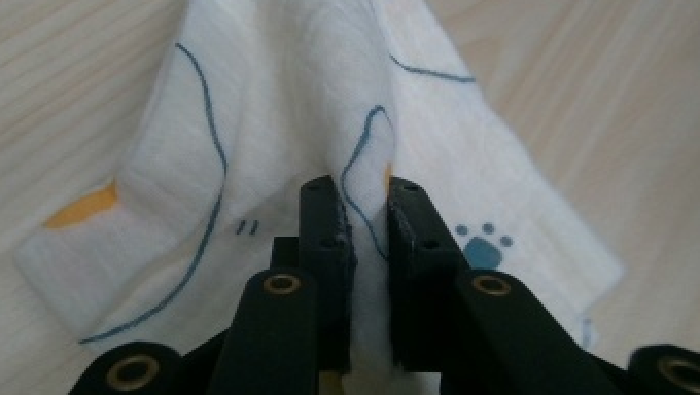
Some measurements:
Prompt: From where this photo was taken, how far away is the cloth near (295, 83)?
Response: 0.096 m

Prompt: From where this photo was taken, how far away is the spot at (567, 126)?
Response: 0.160 m

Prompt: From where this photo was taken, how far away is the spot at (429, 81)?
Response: 0.118 m

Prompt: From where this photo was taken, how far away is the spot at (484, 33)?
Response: 0.164 m

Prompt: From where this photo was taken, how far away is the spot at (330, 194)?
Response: 0.089 m

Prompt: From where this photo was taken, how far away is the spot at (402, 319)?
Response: 0.079 m

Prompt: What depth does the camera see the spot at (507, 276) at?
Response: 0.074 m

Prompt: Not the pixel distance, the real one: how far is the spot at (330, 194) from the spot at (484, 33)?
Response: 0.109 m

